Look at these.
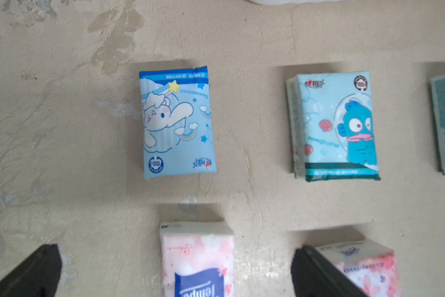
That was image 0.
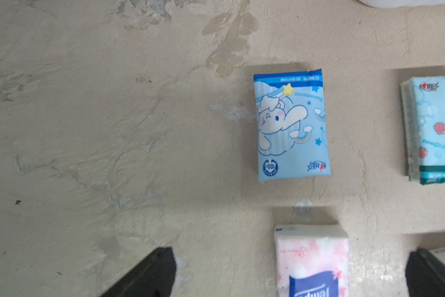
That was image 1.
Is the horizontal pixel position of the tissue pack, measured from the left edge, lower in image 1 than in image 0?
No
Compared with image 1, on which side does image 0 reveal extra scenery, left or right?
Right
